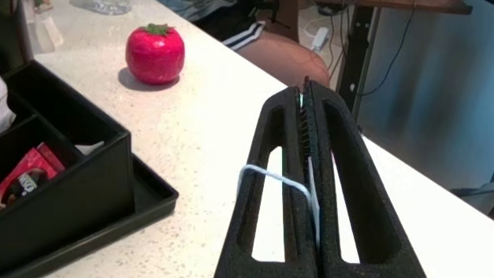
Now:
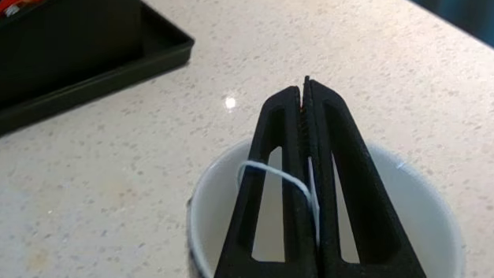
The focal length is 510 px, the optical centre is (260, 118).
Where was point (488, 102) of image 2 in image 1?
[432, 241]
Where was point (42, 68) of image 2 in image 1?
[50, 231]
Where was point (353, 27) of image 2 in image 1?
hidden
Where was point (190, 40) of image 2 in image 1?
[175, 193]
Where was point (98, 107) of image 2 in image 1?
[95, 259]
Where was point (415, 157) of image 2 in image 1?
out of view
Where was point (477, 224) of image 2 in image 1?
out of view
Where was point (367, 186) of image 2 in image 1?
on the gripper
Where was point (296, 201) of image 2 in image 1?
on the gripper
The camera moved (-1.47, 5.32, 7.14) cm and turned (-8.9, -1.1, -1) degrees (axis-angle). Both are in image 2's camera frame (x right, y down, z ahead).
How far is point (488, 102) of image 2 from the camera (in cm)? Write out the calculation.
In image 1: (432, 241)
Lens distortion: small
With the camera's turn undone = (432, 241) rotated by (8.9, 1.1, 1) degrees = (437, 163)
Disparity in y = 163 − 102 = 61 px
Pixels from centre = 163 − 118 = 45 px
Depth = (focal length × move down − pixels from centre × move ahead) ÷ disparity = (510 × 5.32 − 45 × 7.14) ÷ 61 = (2713.2 − 321.3) ÷ 61 = 2391.9 ÷ 61 = 39.2 cm
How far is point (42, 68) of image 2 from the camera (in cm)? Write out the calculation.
In image 1: (50, 231)
Lens distortion: small
With the camera's turn undone = (50, 231) rotated by (8.9, 1.1, 1) degrees = (64, 146)
Disparity in y = 146 − 68 = 78 px
Pixels from centre = 146 − 118 = 28 px
Depth = (focal length × move down − pixels from centre × move ahead) ÷ disparity = (510 × 5.32 − 28 × 7.14) ÷ 78 = (2713.2 − 199.92) ÷ 78 = 2513.28 ÷ 78 = 32.2 cm
